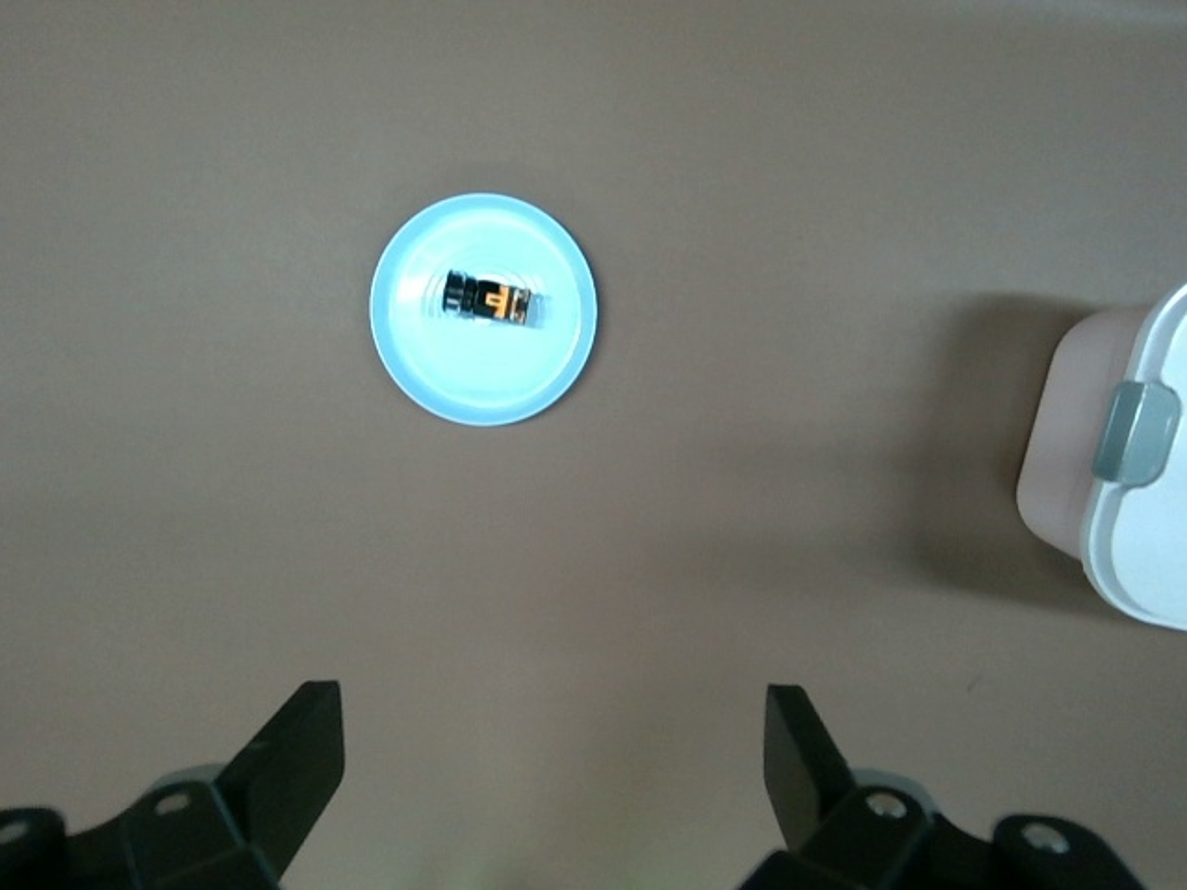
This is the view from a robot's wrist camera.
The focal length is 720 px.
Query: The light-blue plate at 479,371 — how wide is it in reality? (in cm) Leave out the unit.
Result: 18
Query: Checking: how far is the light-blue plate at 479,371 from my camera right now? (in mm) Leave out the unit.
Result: 601
